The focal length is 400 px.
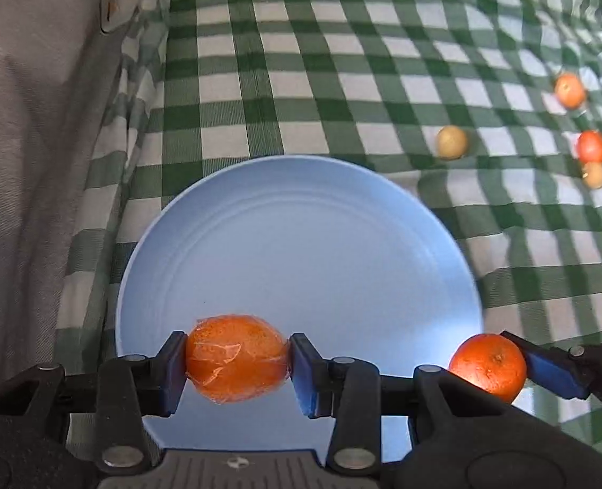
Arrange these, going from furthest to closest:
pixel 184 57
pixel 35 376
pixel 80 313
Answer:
pixel 184 57, pixel 80 313, pixel 35 376

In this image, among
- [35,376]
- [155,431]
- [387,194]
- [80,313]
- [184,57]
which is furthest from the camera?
[184,57]

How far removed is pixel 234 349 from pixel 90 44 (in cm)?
27.1

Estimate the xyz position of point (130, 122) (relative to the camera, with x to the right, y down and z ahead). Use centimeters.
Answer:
(-11.3, -8.4, 24.0)

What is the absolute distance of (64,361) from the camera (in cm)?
16.4

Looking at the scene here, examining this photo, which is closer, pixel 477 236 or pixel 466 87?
pixel 477 236

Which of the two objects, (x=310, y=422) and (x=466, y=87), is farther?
(x=466, y=87)

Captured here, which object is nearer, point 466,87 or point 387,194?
point 387,194

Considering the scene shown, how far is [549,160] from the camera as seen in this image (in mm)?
314

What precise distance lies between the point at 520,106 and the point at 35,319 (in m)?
0.44

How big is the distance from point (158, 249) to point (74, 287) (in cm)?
5.1

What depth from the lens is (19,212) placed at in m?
0.17

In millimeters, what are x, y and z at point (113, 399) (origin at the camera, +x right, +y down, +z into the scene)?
(-39, 34, 73)

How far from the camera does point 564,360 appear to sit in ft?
0.45

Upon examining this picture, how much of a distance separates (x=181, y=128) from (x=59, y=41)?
11.2cm

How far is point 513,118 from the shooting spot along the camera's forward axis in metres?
0.33

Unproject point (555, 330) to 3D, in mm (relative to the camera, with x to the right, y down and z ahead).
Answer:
(186, 60, 237)

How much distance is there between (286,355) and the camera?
13.1 centimetres

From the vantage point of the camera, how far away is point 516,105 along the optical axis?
1.117 feet

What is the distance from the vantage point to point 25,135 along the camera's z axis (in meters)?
0.17

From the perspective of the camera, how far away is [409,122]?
0.31 meters

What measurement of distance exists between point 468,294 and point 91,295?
20.9 cm

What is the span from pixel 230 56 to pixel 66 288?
237mm
